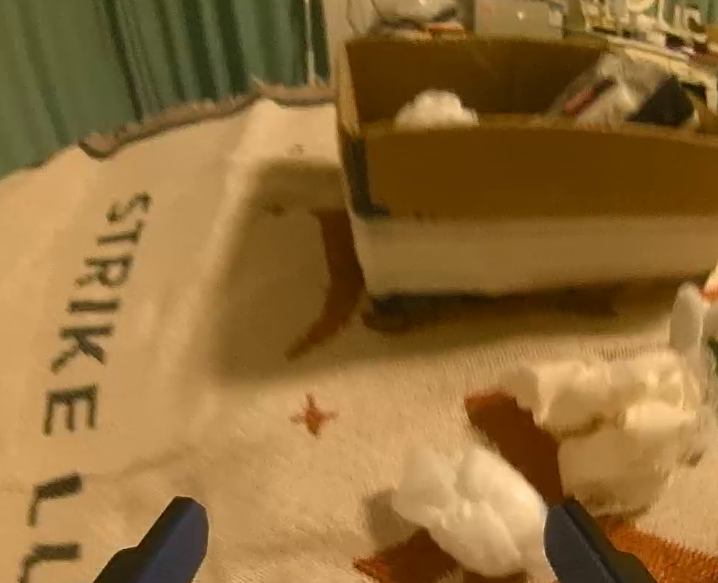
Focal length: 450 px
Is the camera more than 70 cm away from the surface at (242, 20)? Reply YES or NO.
YES
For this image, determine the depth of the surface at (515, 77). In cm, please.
31.0 cm
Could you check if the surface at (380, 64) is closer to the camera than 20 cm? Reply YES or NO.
NO
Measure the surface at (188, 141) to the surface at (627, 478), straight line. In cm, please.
45.6 cm
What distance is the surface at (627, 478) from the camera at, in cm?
11.9 cm
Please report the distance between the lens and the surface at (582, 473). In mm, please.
133 mm
